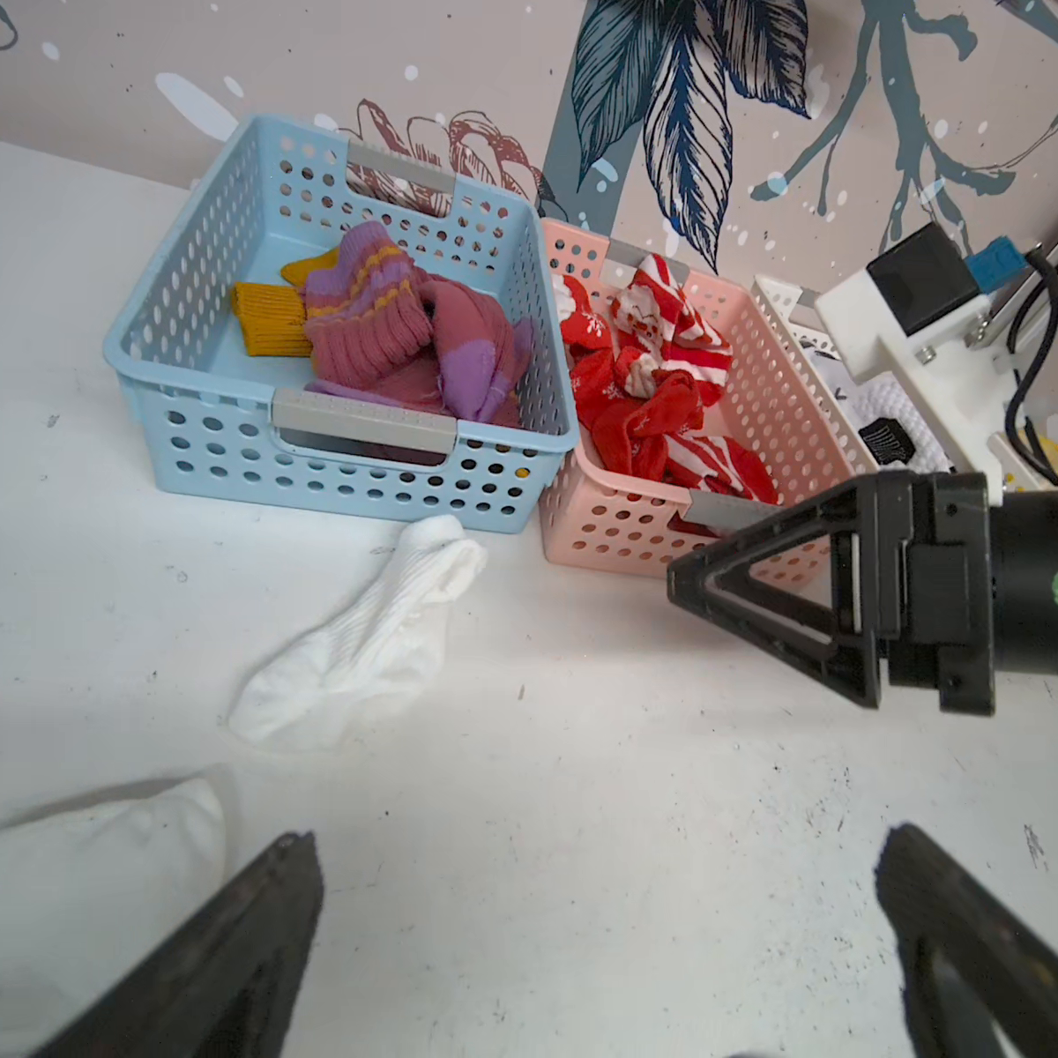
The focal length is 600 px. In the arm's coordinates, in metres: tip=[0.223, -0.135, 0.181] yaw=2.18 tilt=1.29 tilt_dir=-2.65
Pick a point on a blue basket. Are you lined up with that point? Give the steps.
Blue basket: at (245, 438)
Where the gripper would land, going straight down: (410, 1022)
Gap right in the image ≈ -0.126 m
Gap up in the image ≈ 0.190 m
Image right, in the arm's axes = (cos(yaw), sin(yaw)) = (cos(2.18), sin(2.18)) = (-0.572, 0.820)
Image up, in the arm's axes = (-sin(yaw), cos(yaw)) = (-0.820, -0.572)
Move = gap right × image right + gap up × image up = -0.126 × (-0.572, 0.820) + 0.190 × (-0.820, -0.572) = (-0.084, -0.212) m
Target = tip + move = (0.223, -0.135) + (-0.084, -0.212) = (0.139, -0.347) m
Length of the move = √((-0.084)² + (-0.212)²) = 0.228 m
Lined up (within 0.02 m)? 0.228 ≥ 0.02, so no
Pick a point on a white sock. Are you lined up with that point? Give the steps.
White sock: at (368, 659)
Where the gripper would land, going straight down: (410, 1022)
Gap right in the image ≈ -0.046 m
Gap up in the image ≈ 0.115 m
Image right, in the arm's axes = (cos(yaw), sin(yaw)) = (cos(2.18), sin(2.18)) = (-0.572, 0.820)
Image up, in the arm's axes = (-sin(yaw), cos(yaw)) = (-0.820, -0.572)
Move = gap right × image right + gap up × image up = -0.046 × (-0.572, 0.820) + 0.115 × (-0.820, -0.572) = (-0.068, -0.103) m
Target = tip + move = (0.223, -0.135) + (-0.068, -0.103) = (0.155, -0.238) m
Length of the move = √((-0.068)² + (-0.103)²) = 0.123 m
Lined up (within 0.02 m)? 0.123 ≥ 0.02, so no
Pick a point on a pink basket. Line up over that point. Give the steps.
Pink basket: at (609, 512)
Where the gripper would land, going straight down: (410, 1022)
Gap right in the image ≈ 0.056 m
Gap up in the image ≈ 0.206 m
Image right, in the arm's axes = (cos(yaw), sin(yaw)) = (cos(2.18), sin(2.18)) = (-0.572, 0.820)
Image up, in the arm's axes = (-sin(yaw), cos(yaw)) = (-0.820, -0.572)
Move = gap right × image right + gap up × image up = 0.056 × (-0.572, 0.820) + 0.206 × (-0.820, -0.572) = (-0.201, -0.072) m
Target = tip + move = (0.223, -0.135) + (-0.201, -0.072) = (0.022, -0.207) m
Length of the move = √((-0.201)² + (-0.072)²) = 0.214 m
Lined up to begin with (within 0.02 m)? 0.214 ≥ 0.02, so no
